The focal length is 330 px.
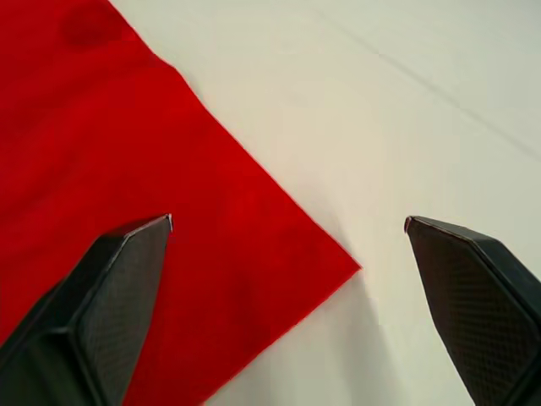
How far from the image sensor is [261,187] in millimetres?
146

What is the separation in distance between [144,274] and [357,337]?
0.265ft

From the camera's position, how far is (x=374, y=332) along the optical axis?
0.394 ft

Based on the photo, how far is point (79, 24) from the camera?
0.195m

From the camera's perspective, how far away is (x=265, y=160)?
162 mm

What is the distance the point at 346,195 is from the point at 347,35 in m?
0.136

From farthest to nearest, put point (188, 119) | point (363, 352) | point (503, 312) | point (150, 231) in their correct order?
1. point (188, 119)
2. point (363, 352)
3. point (150, 231)
4. point (503, 312)

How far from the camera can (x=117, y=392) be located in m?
0.062

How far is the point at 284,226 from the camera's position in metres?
0.135

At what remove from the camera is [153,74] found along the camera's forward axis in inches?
6.90

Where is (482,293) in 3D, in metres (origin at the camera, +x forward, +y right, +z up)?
(0.065, 0.042, -0.019)

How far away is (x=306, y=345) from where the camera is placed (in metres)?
0.116

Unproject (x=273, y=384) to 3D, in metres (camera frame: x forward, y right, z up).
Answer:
(0.109, 0.001, -0.061)

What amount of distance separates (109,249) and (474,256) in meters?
0.075

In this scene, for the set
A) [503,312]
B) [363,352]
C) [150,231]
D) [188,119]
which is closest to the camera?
[503,312]

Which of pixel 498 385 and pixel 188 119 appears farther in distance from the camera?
pixel 188 119

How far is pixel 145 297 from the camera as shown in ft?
0.251

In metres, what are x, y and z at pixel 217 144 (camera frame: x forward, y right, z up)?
(0.158, -0.025, 0.027)

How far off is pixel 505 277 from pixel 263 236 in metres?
0.084

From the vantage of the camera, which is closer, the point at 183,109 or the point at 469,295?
the point at 469,295

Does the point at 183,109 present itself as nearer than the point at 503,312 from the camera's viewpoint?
No

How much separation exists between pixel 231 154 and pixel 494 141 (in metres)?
0.147
